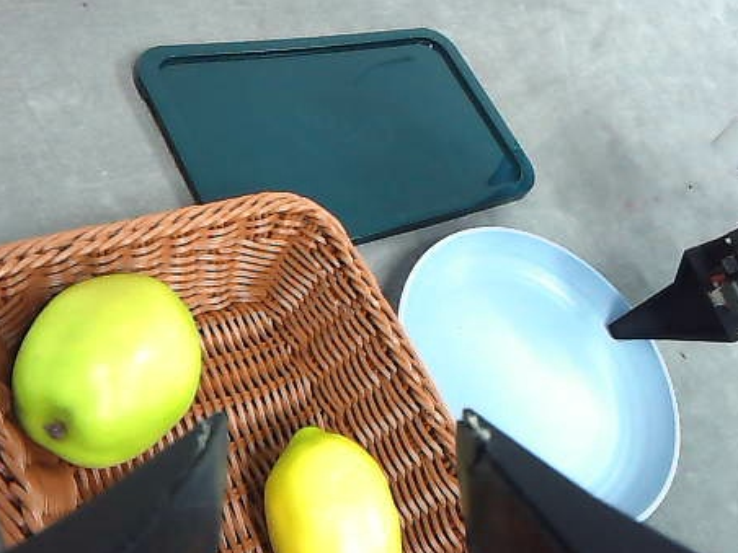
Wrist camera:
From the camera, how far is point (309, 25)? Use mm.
approximately 562 mm

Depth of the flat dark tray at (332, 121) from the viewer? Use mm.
approximately 517 mm

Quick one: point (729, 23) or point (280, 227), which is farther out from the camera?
point (729, 23)

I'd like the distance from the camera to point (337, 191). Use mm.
approximately 486 mm

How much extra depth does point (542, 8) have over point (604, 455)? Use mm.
approximately 244 mm

